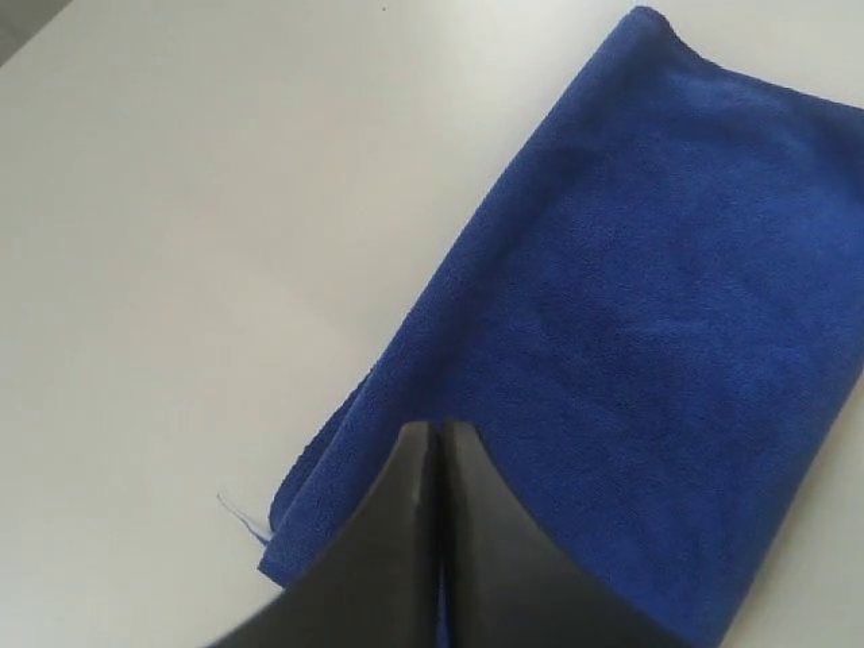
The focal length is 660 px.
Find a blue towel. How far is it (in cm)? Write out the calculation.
Position in the image: (640, 317)
Edge pixels: (433, 276), (806, 468)
Size in pixels = √((806 - 433)² + (468 - 276)²) = 420 px
Physical size ≈ 16.5 cm
Distance from the camera = focal length × physical size / size in pixels = 660 × 16.5 / 420 = 25.9 cm
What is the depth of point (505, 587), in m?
0.069
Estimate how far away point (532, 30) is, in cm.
36.2
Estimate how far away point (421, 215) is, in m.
0.331
